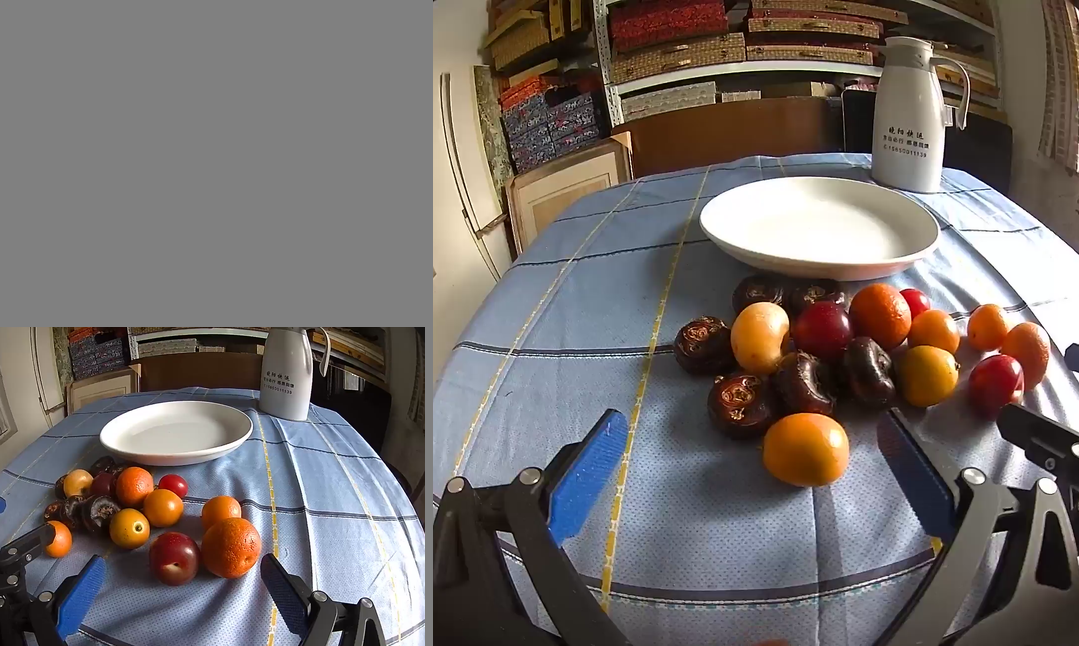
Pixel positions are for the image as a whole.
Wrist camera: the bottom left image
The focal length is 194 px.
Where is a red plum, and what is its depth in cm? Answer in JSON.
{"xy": [174, 558], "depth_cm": 12.9}
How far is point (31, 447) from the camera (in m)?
0.399
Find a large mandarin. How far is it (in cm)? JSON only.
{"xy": [231, 547], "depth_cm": 12.5}
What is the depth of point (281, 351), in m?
0.305
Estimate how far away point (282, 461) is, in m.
0.265
